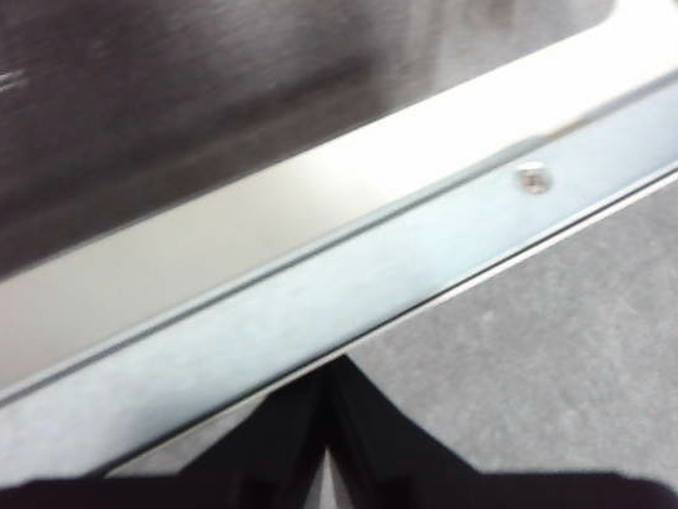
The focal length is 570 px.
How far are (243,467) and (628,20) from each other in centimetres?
15.5

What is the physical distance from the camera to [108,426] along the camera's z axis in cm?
10.4

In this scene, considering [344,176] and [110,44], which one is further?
[110,44]

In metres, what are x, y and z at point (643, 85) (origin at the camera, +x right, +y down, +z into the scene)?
(0.075, -0.042, 0.143)

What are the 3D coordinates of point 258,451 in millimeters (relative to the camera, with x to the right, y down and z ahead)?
(-12, 29, 85)

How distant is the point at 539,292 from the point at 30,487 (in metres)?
0.201

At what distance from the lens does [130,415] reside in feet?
0.345

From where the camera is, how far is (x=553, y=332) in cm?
22.6

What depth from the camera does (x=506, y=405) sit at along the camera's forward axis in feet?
0.720

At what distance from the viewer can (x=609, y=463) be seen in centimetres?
23.0

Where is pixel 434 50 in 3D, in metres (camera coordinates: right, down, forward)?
(0.031, -0.067, 0.186)

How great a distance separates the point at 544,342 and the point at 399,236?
12.8cm

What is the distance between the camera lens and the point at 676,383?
0.786 feet

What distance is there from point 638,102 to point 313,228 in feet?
0.277

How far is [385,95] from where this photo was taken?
0.181m

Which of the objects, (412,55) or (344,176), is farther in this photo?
(412,55)

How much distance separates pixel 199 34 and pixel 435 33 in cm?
7.8

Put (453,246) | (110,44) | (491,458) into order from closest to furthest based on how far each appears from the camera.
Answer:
(453,246) < (110,44) < (491,458)

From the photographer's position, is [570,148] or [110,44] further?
[110,44]

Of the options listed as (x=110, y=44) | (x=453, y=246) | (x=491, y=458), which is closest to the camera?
(x=453, y=246)

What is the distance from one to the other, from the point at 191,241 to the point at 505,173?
0.242 feet

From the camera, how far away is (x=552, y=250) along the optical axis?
0.227 metres

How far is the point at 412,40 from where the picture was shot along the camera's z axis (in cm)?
19.0
